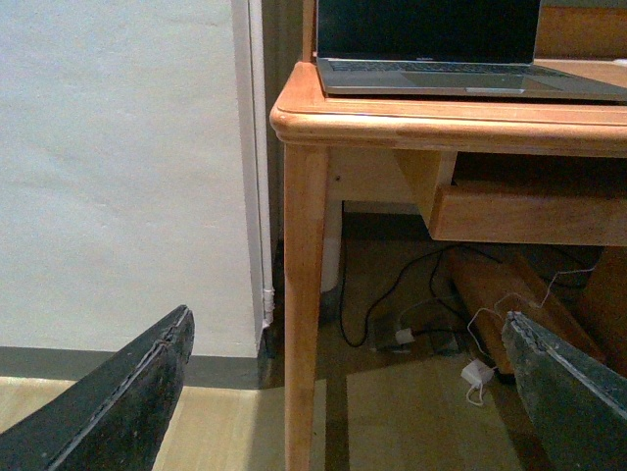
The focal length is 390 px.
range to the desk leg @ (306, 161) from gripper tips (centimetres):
24.8
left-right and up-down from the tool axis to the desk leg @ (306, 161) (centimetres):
left 1.4 / down 3.9
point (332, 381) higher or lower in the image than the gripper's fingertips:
lower
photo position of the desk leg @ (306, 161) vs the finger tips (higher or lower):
higher
